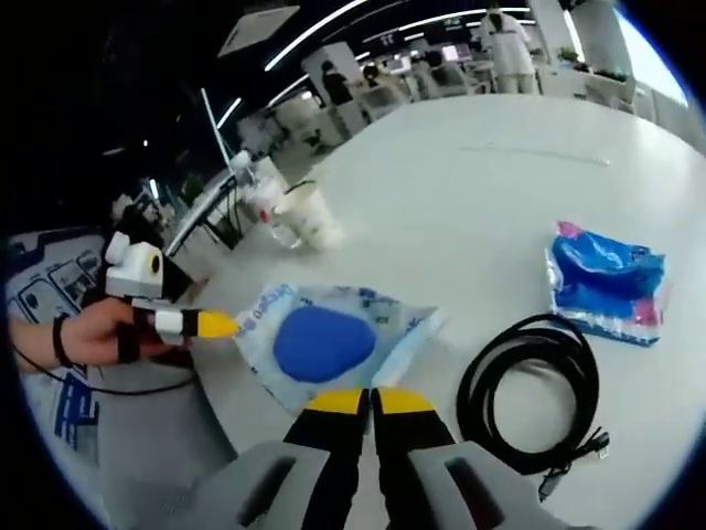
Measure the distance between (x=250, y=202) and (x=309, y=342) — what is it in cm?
22.8

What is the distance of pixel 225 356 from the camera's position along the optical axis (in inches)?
10.92

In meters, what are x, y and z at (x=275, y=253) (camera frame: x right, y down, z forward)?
(-0.157, -0.038, 0.395)

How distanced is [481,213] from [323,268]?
0.21 metres

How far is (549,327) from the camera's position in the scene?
0.441ft

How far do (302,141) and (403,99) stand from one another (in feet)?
8.53

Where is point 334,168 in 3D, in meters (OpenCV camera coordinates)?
(-0.075, -0.280, 0.569)

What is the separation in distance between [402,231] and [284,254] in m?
0.20

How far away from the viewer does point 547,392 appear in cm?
10.8

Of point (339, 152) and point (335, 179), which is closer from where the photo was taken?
point (335, 179)

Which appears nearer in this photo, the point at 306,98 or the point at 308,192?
the point at 308,192

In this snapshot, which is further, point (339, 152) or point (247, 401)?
point (339, 152)

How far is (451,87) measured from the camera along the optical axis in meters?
1.77

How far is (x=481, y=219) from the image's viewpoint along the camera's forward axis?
0.24 meters

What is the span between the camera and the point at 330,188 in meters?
0.48

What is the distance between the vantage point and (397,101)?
2.06 m

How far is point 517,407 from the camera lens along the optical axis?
11.4cm
